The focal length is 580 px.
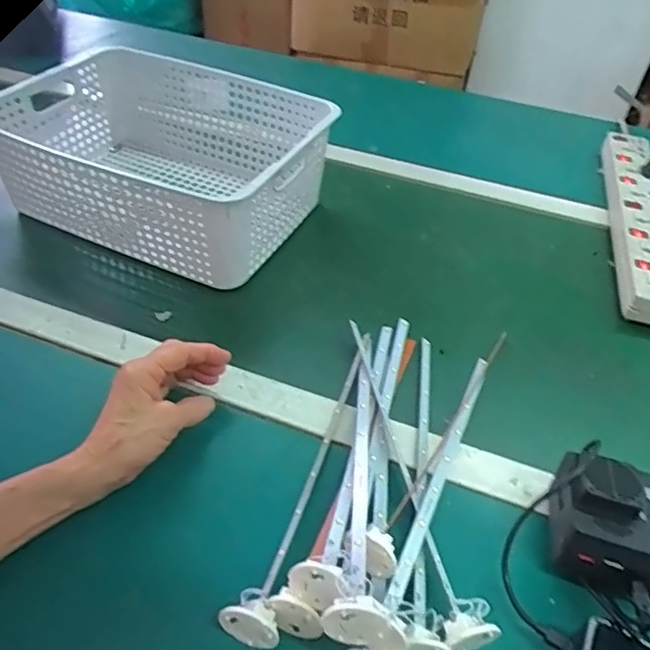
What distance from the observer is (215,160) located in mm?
812

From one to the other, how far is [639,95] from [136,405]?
6.655ft

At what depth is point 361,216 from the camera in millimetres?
752

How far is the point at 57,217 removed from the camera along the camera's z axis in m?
0.672

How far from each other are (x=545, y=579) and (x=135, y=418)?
31.7 centimetres

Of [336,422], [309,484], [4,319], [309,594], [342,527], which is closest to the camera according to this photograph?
[309,594]

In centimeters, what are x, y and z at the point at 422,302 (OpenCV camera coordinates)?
(11.0, -2.6, 66.1)

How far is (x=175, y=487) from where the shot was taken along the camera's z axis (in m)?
0.447

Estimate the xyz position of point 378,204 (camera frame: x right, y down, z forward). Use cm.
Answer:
(7.2, -16.3, 77.8)

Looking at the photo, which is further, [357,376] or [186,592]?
[357,376]

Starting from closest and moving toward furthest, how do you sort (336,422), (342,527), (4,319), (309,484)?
(342,527) → (309,484) → (336,422) → (4,319)

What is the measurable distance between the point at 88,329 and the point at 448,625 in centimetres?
41.1

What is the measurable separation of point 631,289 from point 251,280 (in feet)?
1.340

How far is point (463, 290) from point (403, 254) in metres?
0.085

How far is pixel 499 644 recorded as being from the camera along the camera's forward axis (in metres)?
0.392

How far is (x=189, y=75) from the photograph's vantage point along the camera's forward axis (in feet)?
2.402

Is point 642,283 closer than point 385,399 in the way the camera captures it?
No

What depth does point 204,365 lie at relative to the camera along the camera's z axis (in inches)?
19.27

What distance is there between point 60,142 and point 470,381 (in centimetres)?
62.5

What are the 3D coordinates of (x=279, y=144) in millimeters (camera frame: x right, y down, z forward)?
(-59, -236, 750)

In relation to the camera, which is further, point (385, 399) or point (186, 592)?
point (385, 399)

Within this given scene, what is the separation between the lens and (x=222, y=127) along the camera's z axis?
0.782 metres

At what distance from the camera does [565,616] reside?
41.0cm
